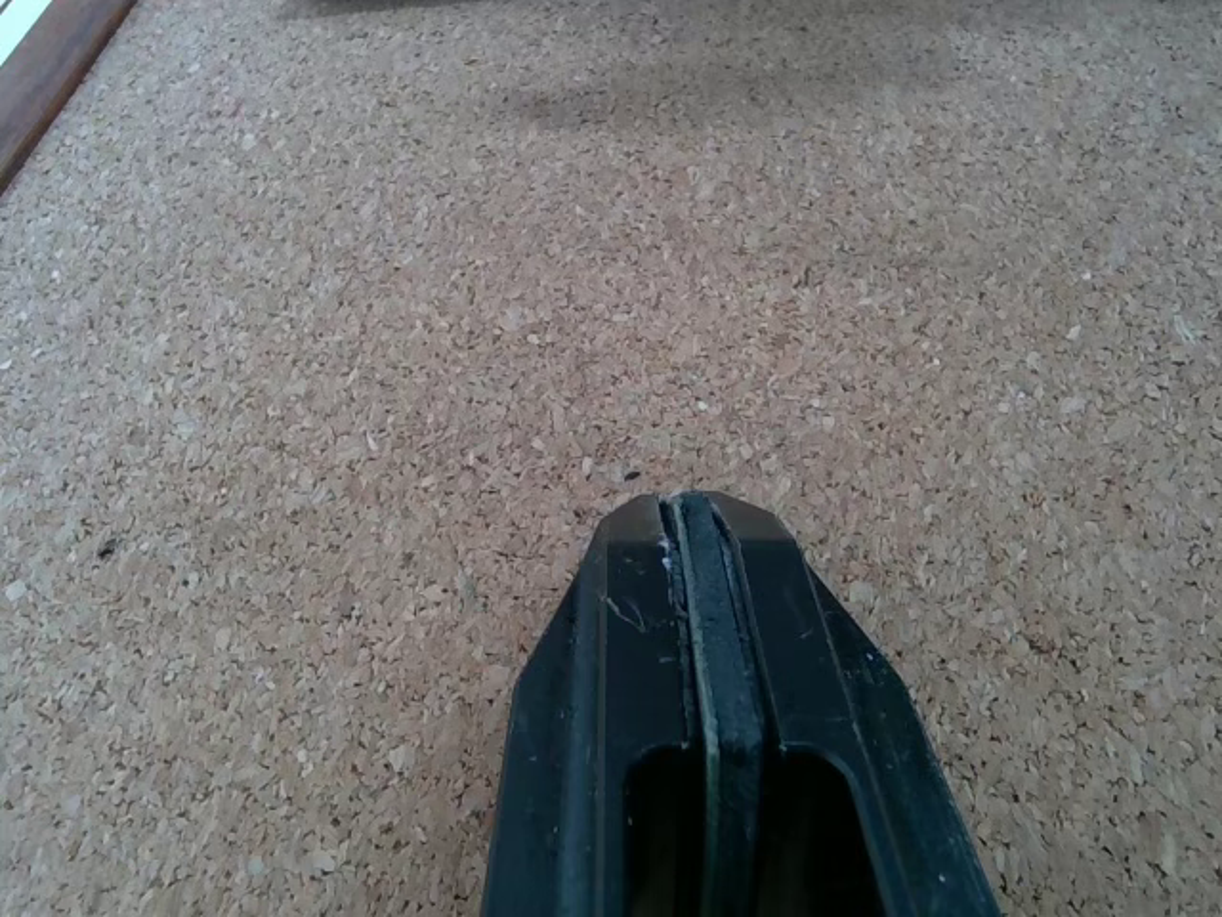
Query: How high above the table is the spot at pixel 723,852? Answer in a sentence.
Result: Its height is 3.2 cm.
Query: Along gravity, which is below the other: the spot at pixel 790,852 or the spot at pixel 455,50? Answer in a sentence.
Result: It's the spot at pixel 455,50.
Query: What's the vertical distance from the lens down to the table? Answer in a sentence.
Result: The camera is at 10.2 cm.
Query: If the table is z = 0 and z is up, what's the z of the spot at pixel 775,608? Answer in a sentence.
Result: Its height is 3.3 cm.
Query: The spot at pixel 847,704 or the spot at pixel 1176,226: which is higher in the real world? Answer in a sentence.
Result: The spot at pixel 847,704 is higher.
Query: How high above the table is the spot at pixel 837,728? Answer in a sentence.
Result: Its height is 3.9 cm.
